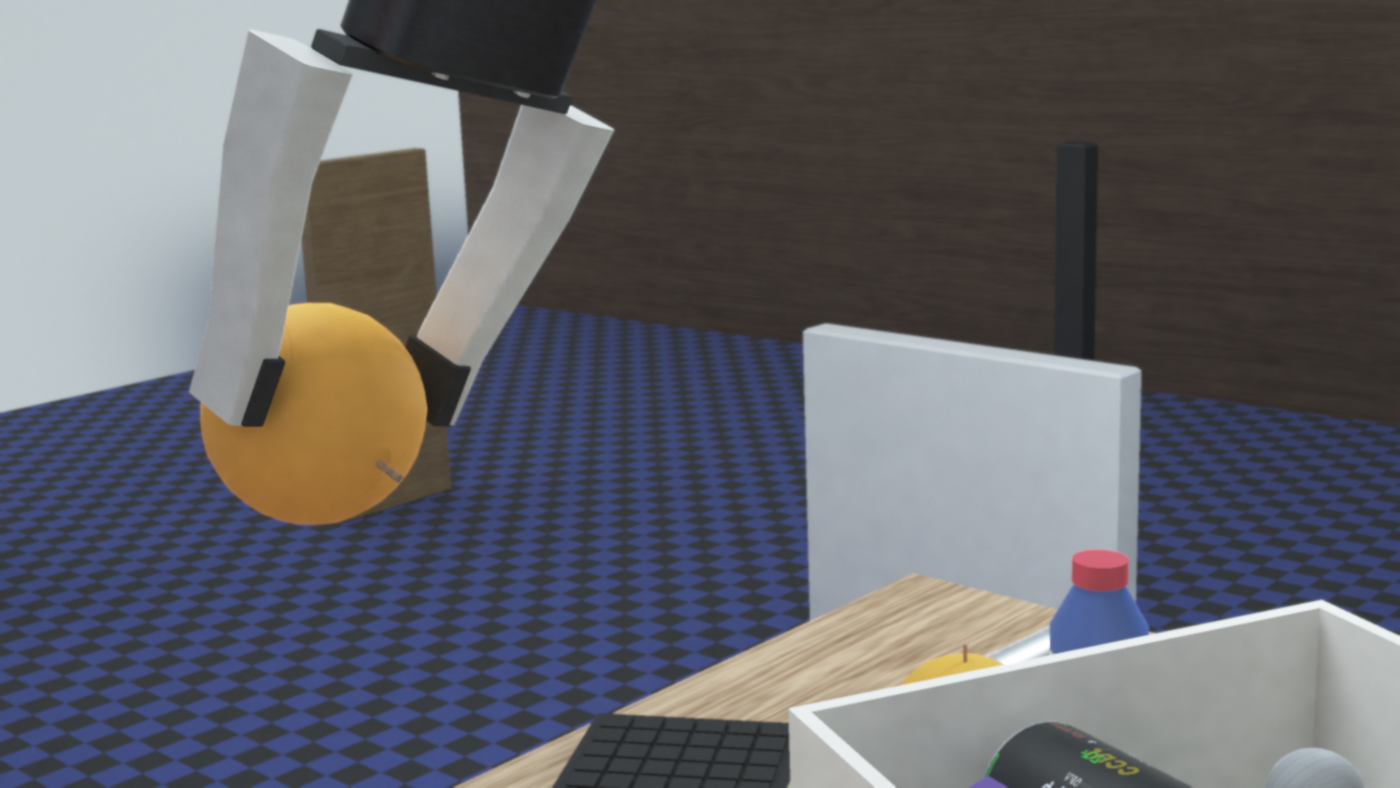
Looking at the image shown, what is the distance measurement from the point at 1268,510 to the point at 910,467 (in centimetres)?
180.0

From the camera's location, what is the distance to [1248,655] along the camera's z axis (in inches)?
34.69

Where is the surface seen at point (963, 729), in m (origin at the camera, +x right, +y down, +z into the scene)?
(0.124, 0.158, 0.826)

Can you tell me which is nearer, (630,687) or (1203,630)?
(1203,630)

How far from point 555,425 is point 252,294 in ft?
13.326

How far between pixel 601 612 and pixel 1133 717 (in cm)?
240.8

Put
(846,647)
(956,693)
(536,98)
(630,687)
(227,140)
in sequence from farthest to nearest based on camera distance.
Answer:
(630,687), (846,647), (956,693), (536,98), (227,140)

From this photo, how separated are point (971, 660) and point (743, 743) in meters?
0.143

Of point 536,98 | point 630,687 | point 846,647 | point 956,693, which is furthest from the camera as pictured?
point 630,687

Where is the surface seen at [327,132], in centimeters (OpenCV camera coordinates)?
(-10.0, -7.0, 47.3)

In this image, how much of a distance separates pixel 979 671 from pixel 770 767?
0.184m

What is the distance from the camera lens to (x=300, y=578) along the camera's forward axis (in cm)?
346.9

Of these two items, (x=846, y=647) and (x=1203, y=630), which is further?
(x=846, y=647)

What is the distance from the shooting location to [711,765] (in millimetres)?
981

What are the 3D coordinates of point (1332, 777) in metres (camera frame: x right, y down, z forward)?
(0.270, 0.164, 0.749)

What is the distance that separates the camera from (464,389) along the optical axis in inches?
22.40

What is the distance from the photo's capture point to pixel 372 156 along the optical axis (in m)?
3.725

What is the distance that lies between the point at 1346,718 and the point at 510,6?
1.993 feet

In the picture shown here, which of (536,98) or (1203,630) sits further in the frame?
(1203,630)

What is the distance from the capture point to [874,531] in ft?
7.137

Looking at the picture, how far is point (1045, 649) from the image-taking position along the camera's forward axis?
1.103 meters

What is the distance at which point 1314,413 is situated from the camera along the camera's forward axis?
14.328 ft

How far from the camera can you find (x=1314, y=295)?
4.304m
